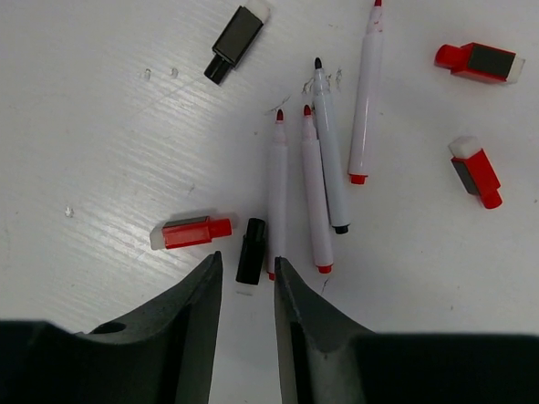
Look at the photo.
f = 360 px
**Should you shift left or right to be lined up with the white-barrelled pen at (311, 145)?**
right

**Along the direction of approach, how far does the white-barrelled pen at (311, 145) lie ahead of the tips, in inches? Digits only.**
2.4

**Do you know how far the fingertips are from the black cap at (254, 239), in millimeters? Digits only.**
37

